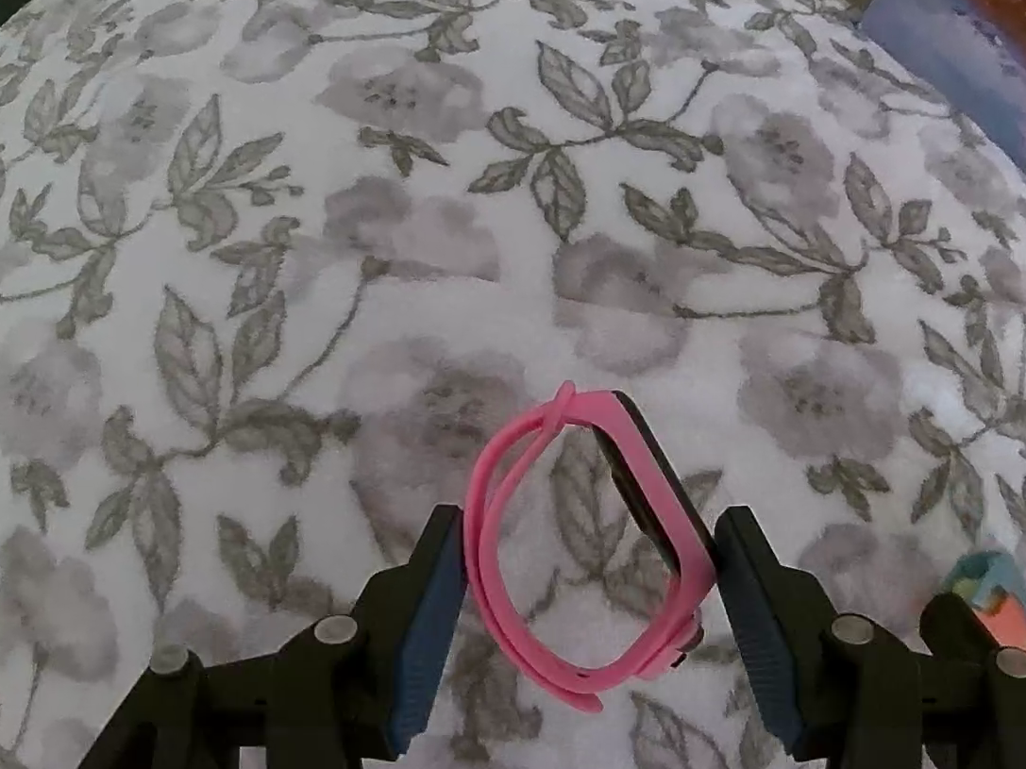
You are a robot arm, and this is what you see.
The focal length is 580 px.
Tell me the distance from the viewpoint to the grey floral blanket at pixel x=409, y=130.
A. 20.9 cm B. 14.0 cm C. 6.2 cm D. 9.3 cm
A
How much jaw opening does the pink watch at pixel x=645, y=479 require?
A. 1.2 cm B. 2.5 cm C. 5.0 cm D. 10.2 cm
C
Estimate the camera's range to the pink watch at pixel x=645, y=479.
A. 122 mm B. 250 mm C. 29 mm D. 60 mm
A
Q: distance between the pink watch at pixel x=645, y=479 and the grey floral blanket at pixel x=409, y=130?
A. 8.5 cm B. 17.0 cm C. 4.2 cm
B
